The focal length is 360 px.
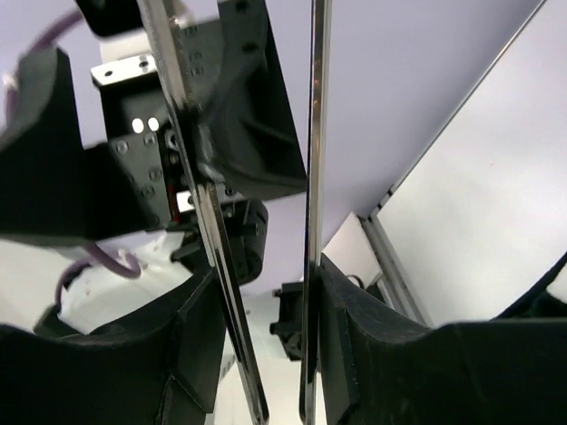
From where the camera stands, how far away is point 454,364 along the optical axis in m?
0.031

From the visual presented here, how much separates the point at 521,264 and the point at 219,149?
1.072 ft

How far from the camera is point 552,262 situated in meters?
0.297

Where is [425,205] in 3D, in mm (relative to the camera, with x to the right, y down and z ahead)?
(194, -10, 490)

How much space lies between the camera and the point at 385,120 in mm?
584

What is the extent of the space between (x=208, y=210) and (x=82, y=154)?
0.334 ft

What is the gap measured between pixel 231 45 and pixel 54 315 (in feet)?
1.137

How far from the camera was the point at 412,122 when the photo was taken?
587 millimetres

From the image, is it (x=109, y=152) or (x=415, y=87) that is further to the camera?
(x=415, y=87)

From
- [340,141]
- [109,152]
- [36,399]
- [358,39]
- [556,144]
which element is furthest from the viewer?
[340,141]

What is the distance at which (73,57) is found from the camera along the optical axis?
0.507 m

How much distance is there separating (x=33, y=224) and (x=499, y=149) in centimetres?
44.6

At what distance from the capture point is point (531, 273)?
31.0cm

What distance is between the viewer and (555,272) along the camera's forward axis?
0.928 ft

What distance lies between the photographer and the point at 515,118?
1.339 feet

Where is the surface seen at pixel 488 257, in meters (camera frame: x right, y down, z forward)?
(0.207, 0.046, 0.359)

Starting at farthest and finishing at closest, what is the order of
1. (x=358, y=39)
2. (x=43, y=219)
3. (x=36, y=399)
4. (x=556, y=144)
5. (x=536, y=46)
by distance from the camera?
(x=358, y=39)
(x=536, y=46)
(x=556, y=144)
(x=43, y=219)
(x=36, y=399)

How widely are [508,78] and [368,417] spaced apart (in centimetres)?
51.8

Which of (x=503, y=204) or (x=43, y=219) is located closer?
(x=43, y=219)

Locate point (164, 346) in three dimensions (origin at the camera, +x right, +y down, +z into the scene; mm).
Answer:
(-22, 25, 67)

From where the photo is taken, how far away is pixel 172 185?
0.611 ft

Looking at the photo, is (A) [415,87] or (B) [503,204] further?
(A) [415,87]

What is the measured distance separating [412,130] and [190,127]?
0.556 m
